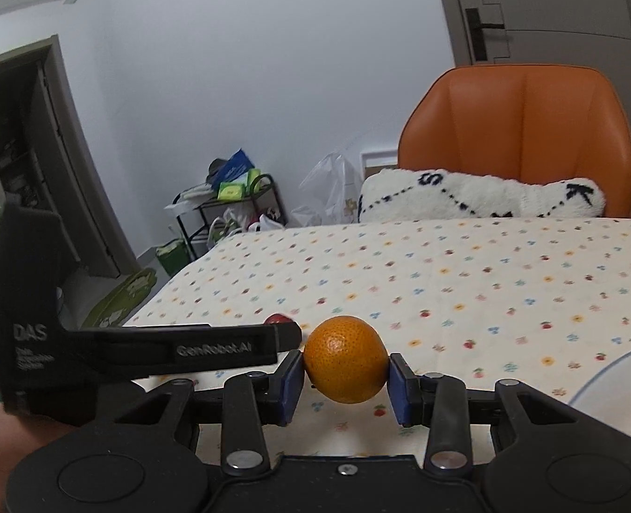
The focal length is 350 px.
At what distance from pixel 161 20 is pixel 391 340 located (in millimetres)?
2229

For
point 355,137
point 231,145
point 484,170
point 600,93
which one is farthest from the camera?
point 231,145

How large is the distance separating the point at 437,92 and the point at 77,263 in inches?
148.08

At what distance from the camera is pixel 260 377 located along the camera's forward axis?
4.08 inches

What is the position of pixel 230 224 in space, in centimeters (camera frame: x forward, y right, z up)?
(175.7, -43.7, 16.5)

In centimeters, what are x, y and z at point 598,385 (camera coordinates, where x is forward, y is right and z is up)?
(10.7, 12.2, -5.5)

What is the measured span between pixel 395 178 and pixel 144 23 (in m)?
2.037

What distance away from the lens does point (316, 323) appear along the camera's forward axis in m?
0.267

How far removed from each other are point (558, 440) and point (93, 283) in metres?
3.389

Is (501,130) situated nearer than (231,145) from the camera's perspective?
Yes

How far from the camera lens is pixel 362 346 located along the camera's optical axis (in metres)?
0.122

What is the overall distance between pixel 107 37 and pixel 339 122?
6.025 feet

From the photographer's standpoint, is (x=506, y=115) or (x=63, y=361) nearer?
(x=63, y=361)

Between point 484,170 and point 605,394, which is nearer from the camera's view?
point 605,394

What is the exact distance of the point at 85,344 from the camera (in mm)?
122

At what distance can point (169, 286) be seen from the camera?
39.9cm

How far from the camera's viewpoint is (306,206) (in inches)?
67.39

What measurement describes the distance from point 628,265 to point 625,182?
10.70 inches

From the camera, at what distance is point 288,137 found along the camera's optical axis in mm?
1720

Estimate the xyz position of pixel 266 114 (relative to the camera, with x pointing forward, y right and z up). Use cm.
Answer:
(169.3, -26.5, 73.7)

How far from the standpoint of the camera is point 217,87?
1705 millimetres

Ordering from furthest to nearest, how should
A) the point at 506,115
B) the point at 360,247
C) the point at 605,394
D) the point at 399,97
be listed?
1. the point at 399,97
2. the point at 506,115
3. the point at 360,247
4. the point at 605,394

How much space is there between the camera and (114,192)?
234.3cm
